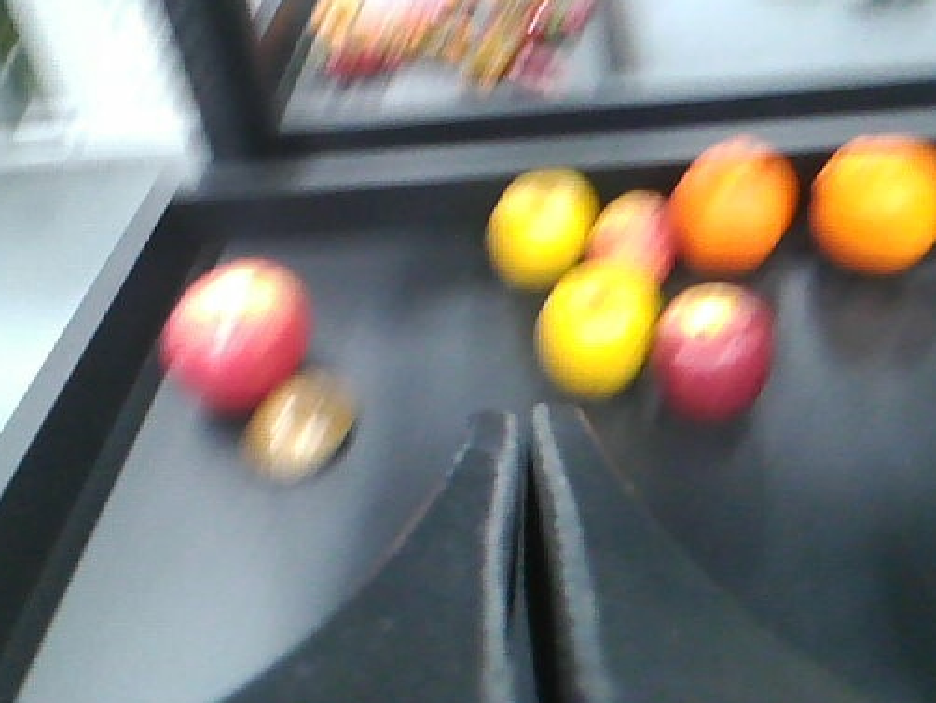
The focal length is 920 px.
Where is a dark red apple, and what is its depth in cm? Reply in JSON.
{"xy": [713, 349], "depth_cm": 58.9}
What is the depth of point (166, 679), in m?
0.50
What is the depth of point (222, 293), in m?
0.64
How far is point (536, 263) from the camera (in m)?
0.72
